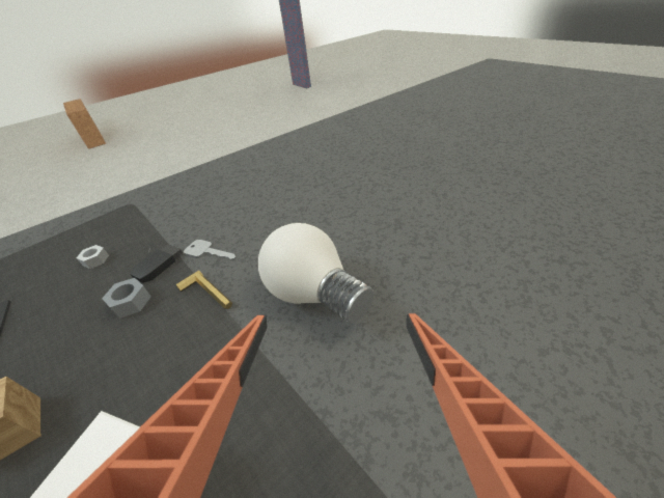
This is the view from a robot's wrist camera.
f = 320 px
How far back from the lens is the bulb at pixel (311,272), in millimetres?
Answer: 200 millimetres
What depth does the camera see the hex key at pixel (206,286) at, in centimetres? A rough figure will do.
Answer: 25 centimetres
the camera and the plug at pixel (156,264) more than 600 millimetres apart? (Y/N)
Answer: N
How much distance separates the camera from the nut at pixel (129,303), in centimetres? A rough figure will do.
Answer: 24 centimetres
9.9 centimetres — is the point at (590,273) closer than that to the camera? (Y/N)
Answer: N
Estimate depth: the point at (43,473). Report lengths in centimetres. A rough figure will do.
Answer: 17 centimetres
